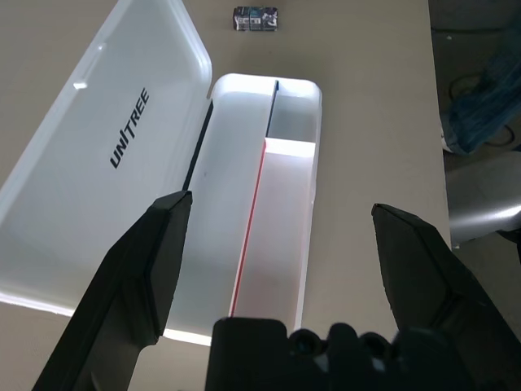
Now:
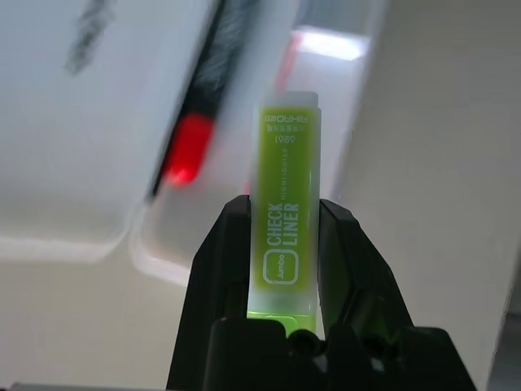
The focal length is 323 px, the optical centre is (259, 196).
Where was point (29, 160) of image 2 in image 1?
[86, 236]
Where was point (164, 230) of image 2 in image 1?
[183, 301]
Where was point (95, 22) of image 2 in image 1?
[138, 137]
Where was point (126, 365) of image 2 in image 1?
out of view
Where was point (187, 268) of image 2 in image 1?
[208, 333]
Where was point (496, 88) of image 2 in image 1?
[416, 173]
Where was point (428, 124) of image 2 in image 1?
[379, 199]
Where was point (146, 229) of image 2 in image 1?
hidden
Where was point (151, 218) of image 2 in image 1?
hidden
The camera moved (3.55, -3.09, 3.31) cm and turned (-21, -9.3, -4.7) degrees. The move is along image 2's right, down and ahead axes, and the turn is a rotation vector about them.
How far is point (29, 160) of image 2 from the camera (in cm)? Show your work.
Match in image 1: (86, 236)
Lens distortion: small
Corrected for the turn = (86, 236) rotated by (21, 9.3, 4.7) degrees = (147, 105)
Parallax in x = 147 - 29 = 118 px
Pixels from centre = 147 - 259 = -112 px
Depth = (focal length * move right - pixels from centre * move ahead) / parallax = (323 * 3.55 - (-112) * 3.31) / 118 = (1146.65 - (-370.72)) / 118 = 1517.37 / 118 = 12.9 cm
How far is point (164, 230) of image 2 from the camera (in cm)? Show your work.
Match in image 1: (183, 301)
Lens distortion: small
Corrected for the turn = (183, 301) rotated by (21, 9.3, 4.7) degrees = (236, 174)
Parallax in x = 236 - 164 = 72 px
Pixels from centre = 236 - 259 = -23 px
Depth = (focal length * move right - pixels from centre * move ahead) / parallax = (323 * 3.55 - (-23) * 3.31) / 72 = (1146.65 - (-76.13)) / 72 = 1222.78 / 72 = 17.0 cm
